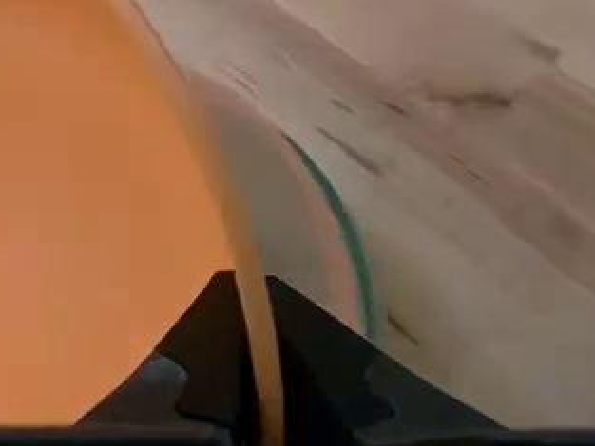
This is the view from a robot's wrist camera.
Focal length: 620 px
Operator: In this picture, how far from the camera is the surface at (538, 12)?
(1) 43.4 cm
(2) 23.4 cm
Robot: (2) 23.4 cm
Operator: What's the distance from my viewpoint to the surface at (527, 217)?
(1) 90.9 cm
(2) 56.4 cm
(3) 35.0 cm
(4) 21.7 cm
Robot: (4) 21.7 cm
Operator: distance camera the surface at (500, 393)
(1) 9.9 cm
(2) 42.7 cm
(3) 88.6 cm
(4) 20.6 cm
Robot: (4) 20.6 cm
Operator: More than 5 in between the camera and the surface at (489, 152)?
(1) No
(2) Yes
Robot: (2) Yes
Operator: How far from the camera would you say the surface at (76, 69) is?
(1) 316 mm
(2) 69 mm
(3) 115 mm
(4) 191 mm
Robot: (3) 115 mm
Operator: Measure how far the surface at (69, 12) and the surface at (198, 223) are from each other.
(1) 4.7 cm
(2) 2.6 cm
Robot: (1) 4.7 cm
